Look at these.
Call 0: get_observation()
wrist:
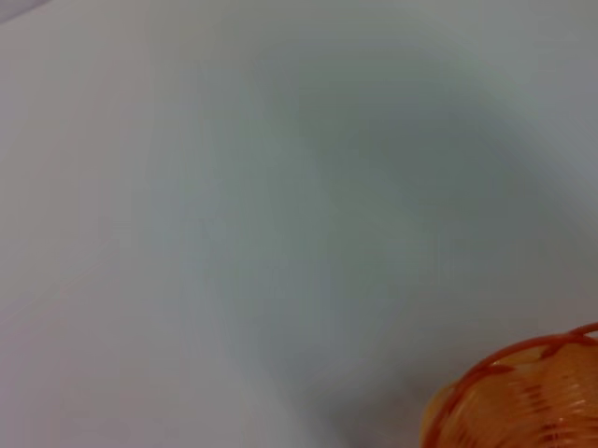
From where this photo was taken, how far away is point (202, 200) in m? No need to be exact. 0.24
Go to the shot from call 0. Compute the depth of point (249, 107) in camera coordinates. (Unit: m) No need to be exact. 0.27
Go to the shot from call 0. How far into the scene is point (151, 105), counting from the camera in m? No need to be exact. 0.26
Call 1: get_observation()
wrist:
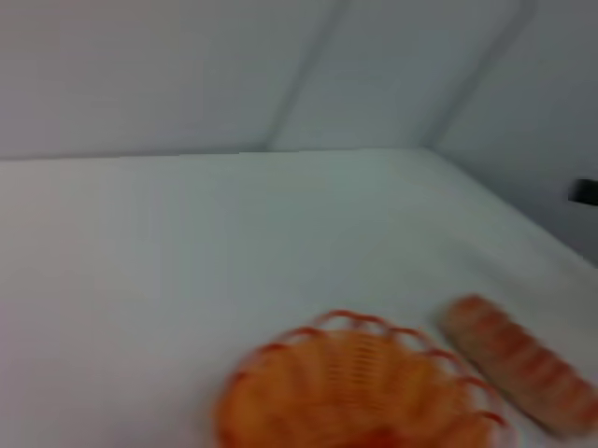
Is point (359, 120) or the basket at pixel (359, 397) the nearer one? basket at pixel (359, 397)
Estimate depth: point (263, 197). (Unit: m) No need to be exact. 0.54
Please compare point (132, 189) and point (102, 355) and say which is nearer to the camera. point (102, 355)
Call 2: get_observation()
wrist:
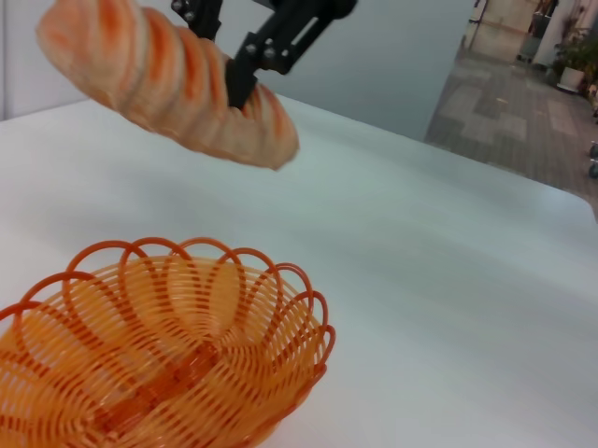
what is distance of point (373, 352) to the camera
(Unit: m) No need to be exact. 0.35
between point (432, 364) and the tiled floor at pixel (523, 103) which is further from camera tiled floor at pixel (523, 103)
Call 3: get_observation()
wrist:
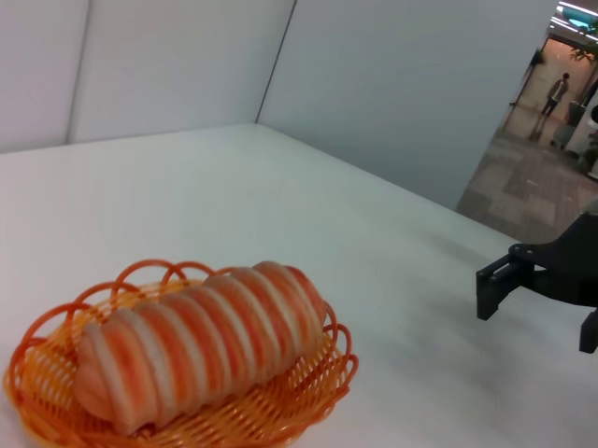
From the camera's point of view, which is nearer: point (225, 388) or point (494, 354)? point (225, 388)
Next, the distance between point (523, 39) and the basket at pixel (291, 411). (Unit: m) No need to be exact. 0.66
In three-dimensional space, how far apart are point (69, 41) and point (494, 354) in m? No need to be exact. 0.44
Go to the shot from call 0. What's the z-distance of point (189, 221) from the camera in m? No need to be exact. 0.24
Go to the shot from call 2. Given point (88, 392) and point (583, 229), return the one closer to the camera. point (88, 392)
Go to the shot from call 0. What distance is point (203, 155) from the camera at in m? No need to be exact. 0.25
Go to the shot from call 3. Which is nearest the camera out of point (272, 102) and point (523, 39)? point (523, 39)
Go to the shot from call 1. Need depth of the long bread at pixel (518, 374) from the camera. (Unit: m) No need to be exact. 0.41
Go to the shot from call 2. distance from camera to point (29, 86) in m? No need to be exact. 0.53
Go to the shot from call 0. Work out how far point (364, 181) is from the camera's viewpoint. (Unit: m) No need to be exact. 0.25
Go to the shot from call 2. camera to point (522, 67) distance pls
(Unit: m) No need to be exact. 5.22
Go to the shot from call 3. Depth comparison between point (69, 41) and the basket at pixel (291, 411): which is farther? point (69, 41)
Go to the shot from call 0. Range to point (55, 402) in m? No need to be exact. 0.21
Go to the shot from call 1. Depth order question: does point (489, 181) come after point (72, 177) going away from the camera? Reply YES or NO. YES
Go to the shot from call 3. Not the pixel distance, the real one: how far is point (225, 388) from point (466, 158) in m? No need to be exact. 0.66
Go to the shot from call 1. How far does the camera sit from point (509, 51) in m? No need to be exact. 0.81
